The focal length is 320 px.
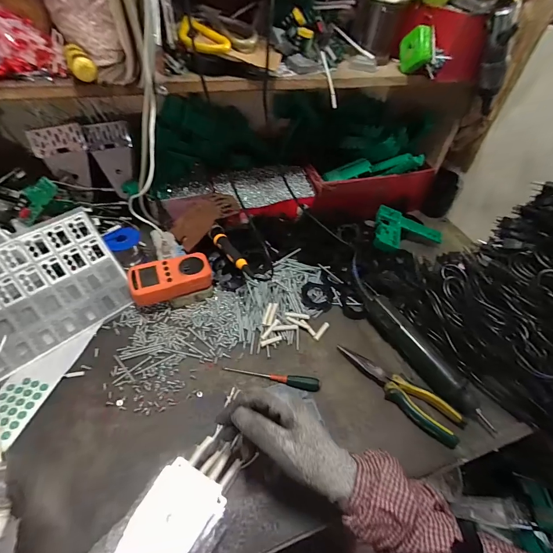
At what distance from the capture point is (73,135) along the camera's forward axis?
1.766ft

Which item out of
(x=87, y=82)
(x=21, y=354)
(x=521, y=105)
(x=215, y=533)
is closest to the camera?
(x=215, y=533)

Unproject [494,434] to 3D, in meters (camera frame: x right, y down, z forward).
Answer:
(0.303, 0.220, 0.448)

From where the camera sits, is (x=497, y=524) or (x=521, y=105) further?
(x=497, y=524)

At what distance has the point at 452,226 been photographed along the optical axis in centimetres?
78.4

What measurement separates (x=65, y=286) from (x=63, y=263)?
0.119ft

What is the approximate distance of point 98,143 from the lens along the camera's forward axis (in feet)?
1.889

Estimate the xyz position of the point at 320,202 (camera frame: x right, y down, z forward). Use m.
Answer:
(0.092, -0.155, 0.675)

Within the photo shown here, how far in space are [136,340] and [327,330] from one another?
309 mm

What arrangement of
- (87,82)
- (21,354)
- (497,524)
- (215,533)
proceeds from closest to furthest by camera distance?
1. (215,533)
2. (87,82)
3. (21,354)
4. (497,524)

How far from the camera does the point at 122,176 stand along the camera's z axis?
60.7cm

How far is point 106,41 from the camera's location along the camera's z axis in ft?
1.501

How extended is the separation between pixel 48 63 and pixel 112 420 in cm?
47.5

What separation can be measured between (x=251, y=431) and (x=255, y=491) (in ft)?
0.453

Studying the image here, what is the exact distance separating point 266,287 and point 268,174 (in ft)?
0.919

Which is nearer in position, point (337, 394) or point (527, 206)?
point (337, 394)

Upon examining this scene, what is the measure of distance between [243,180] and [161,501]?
0.573m

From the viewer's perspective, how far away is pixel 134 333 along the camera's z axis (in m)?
0.516

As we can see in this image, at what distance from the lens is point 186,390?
0.465 m

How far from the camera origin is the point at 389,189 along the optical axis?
74.8 centimetres

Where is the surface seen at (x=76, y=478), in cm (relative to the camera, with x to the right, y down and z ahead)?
(-24.1, 24.3, 38.8)

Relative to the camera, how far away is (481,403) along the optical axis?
1.523 feet
